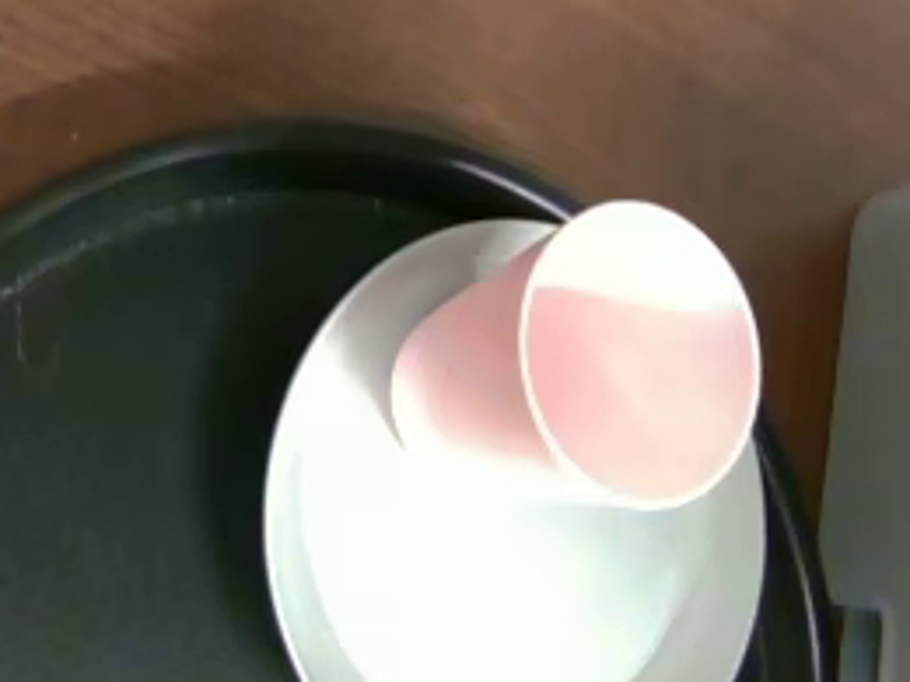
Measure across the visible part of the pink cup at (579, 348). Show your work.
Physical span: about 7.2 cm
Endpoints: (562, 499), (596, 207)
Span in pixels = sqrt((596 - 562)^2 + (499 - 207)^2) = 294 px
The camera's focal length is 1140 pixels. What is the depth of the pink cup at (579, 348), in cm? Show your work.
Distance from the camera = focal length * physical span / span in pixels = 1140 * 7.2 / 294 = 27.9 cm
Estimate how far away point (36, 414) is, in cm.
30.3
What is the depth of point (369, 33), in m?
0.361
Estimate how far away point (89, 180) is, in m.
0.297
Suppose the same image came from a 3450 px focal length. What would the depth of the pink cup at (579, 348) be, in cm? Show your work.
Distance from the camera = focal length * physical span / span in pixels = 3450 * 7.2 / 294 = 84.5 cm
